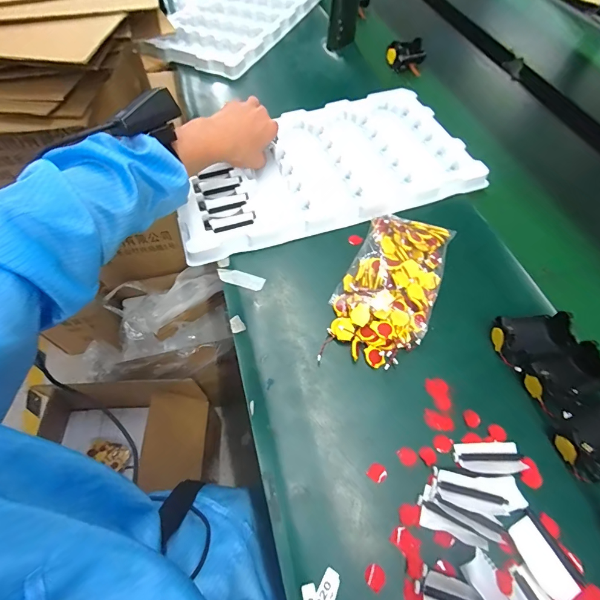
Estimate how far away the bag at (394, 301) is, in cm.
41.6
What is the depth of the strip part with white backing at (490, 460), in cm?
32.4
